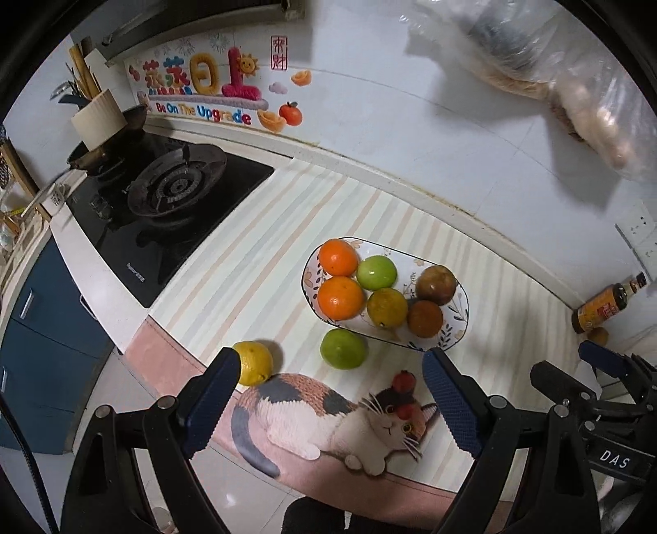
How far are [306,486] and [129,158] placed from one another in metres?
0.88

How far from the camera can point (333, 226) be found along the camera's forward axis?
1.513ft

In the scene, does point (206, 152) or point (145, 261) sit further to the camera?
point (206, 152)

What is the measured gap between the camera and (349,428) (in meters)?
0.30

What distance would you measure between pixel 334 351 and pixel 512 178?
0.42 meters

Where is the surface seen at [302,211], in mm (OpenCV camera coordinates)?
(-54, -129, 472)

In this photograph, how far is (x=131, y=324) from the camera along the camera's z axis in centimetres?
33.9

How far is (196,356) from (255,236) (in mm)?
231

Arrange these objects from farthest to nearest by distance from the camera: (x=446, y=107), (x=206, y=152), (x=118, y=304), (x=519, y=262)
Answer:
(x=206, y=152) → (x=519, y=262) → (x=118, y=304) → (x=446, y=107)

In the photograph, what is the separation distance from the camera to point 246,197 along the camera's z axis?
0.48 m

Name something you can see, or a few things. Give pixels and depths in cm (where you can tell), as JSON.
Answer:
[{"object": "green apple", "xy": [377, 272], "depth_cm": 36.0}, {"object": "patterned oval plate", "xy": [458, 325], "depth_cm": 36.6}, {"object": "plastic bag", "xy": [575, 74]}, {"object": "yellow lemon", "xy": [255, 362], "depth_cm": 28.5}, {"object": "black gas hob", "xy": [164, 197], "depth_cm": 44.3}, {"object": "green fruit", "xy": [343, 348], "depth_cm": 31.2}]

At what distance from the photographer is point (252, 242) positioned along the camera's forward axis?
0.43m

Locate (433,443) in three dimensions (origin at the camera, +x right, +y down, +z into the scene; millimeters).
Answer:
(154, 246, 296)

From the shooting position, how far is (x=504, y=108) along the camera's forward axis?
9.78 inches

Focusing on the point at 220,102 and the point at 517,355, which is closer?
the point at 517,355

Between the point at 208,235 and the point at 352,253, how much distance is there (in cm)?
27.2

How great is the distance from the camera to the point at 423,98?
1.033ft

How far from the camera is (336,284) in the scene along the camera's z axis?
0.34 m
